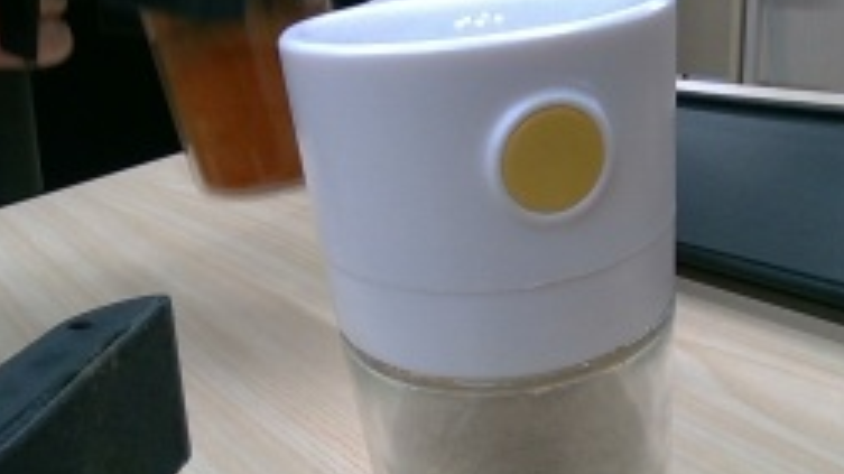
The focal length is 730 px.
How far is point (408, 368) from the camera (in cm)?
10.6
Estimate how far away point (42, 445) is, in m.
0.06
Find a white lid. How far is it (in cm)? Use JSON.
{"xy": [485, 92], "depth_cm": 8.3}
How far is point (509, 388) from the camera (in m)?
0.10
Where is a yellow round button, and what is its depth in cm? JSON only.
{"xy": [553, 149], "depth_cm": 8.7}
